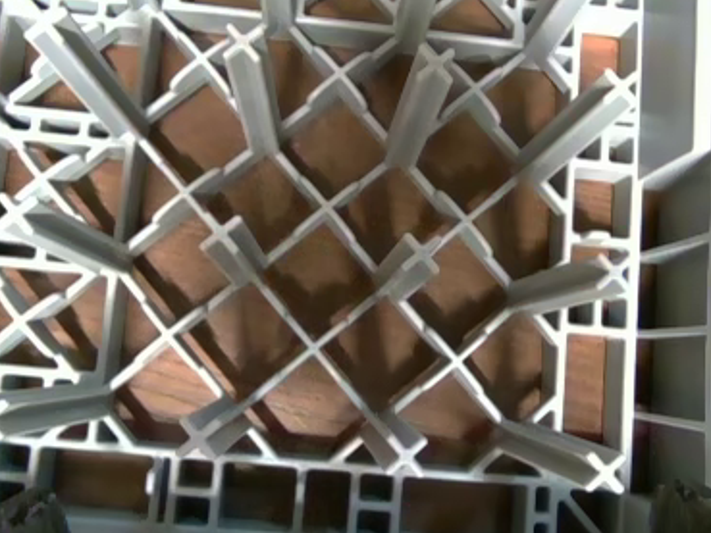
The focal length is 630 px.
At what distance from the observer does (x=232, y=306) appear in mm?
252

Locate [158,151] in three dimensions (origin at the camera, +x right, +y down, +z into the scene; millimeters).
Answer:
(-82, -48, 261)

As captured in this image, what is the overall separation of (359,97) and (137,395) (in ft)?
0.486

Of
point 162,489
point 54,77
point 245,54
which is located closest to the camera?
point 245,54

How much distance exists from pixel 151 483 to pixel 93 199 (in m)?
0.116

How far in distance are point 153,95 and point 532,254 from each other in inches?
6.79

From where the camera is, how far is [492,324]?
245 mm

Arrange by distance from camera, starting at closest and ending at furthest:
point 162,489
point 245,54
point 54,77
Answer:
point 245,54 < point 162,489 < point 54,77

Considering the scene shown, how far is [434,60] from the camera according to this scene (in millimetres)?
176

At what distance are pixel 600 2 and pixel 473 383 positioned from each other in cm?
17.4

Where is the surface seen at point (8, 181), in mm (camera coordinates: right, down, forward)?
(-141, -34, 254)

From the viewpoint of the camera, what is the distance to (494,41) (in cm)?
26.4

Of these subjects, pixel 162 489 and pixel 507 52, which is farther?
pixel 507 52

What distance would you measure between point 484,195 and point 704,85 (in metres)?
0.087

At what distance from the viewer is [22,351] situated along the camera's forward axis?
240 millimetres

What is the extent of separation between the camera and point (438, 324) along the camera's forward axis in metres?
0.256

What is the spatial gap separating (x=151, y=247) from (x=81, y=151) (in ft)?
0.156

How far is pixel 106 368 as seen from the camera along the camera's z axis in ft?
0.789

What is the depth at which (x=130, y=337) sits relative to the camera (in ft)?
0.821

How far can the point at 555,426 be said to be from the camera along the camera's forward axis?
0.806ft

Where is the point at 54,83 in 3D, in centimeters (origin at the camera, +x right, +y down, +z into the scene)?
(-12.3, -7.5, 25.8)

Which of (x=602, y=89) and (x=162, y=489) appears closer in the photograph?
(x=602, y=89)
